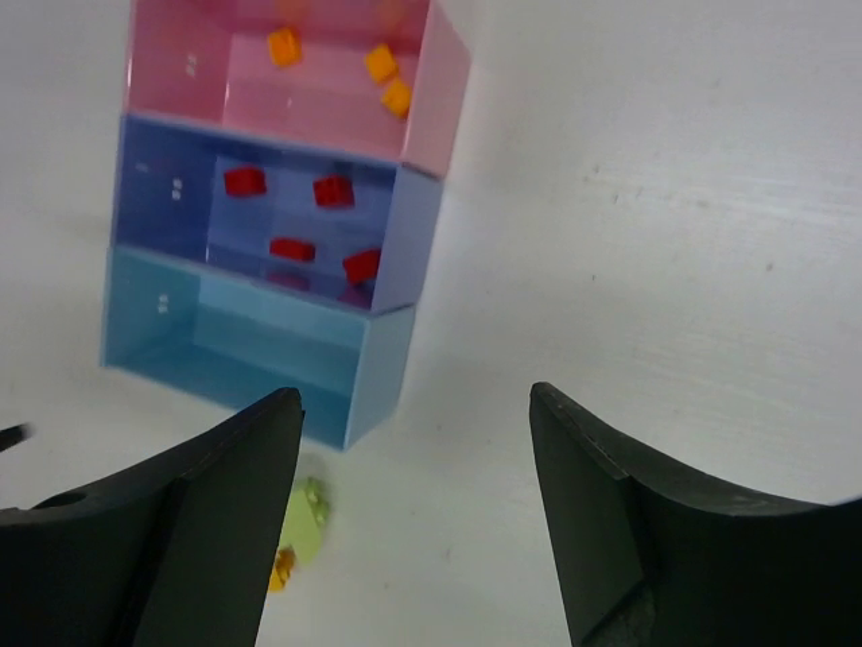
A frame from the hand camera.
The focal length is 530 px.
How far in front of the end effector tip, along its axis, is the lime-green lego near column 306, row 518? I'd say 4.4 cm.
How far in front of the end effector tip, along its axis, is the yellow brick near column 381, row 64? I'd say 22.8 cm.
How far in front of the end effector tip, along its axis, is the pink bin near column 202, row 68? I'd say 24.9 cm.
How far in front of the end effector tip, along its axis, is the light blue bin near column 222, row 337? I'd say 15.4 cm.
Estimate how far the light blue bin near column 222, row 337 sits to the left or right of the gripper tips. 14.2 cm left.
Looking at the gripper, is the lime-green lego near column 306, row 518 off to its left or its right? Left for the lime-green lego near column 306, row 518.
